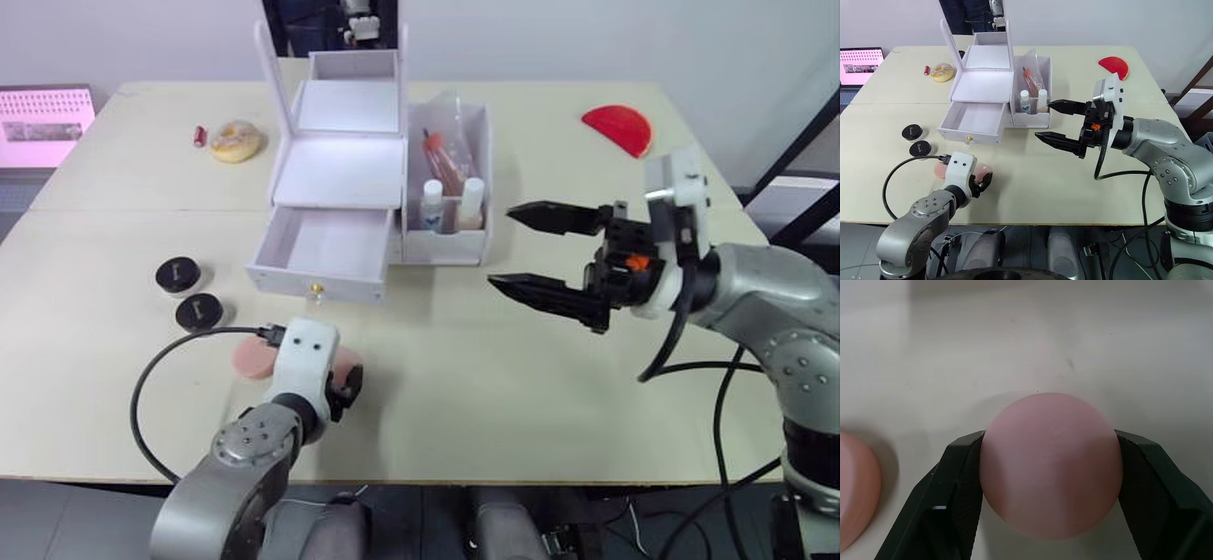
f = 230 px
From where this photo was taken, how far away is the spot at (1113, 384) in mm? 120 mm.
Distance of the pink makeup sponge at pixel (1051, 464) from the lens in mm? 79 mm.
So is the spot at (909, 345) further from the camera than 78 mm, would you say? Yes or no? Yes.
